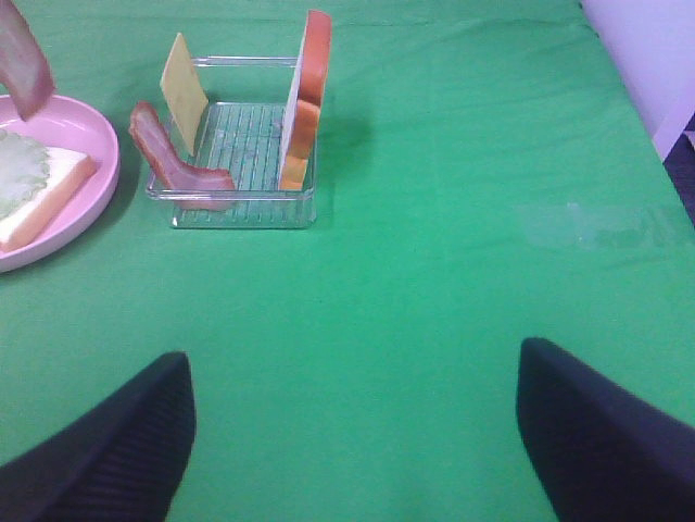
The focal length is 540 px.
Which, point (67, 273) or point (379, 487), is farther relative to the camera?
point (67, 273)

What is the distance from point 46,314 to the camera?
405 millimetres

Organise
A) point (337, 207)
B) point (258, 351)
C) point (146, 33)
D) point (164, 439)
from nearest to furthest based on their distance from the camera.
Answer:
point (164, 439) → point (258, 351) → point (337, 207) → point (146, 33)

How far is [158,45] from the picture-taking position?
0.63 m

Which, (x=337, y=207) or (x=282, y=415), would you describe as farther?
(x=337, y=207)

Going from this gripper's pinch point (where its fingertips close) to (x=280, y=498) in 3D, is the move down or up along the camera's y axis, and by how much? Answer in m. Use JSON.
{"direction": "down", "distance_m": 0.122}

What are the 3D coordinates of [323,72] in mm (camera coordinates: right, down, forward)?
(-18, -127, 408)

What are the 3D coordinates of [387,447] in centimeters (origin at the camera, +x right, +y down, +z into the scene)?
(2.5, 13.0, 34.7)

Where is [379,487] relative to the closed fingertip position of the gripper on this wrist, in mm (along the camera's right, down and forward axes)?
(19, 118, 211)

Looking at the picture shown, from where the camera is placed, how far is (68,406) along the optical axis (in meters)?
0.36

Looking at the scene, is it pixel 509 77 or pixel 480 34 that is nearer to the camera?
pixel 509 77

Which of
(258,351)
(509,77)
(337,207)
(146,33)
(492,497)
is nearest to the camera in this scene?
(492,497)

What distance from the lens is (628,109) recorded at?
57.3cm

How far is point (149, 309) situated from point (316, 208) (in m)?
0.16

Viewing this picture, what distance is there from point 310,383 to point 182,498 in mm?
103

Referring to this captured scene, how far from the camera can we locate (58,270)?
431 millimetres

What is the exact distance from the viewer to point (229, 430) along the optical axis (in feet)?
1.16

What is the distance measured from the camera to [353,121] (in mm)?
554

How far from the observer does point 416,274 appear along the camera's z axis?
1.421 feet

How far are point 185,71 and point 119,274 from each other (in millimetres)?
204

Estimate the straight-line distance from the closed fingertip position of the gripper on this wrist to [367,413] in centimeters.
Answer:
25.4

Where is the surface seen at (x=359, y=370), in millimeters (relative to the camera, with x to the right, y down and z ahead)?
(9, 90, 380)

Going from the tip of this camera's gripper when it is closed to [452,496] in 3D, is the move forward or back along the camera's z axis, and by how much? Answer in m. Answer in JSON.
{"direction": "forward", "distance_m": 0.209}

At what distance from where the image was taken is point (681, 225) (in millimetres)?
471

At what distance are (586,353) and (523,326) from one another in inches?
1.79

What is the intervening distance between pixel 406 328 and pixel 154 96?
0.37 metres

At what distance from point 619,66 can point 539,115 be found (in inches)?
8.19
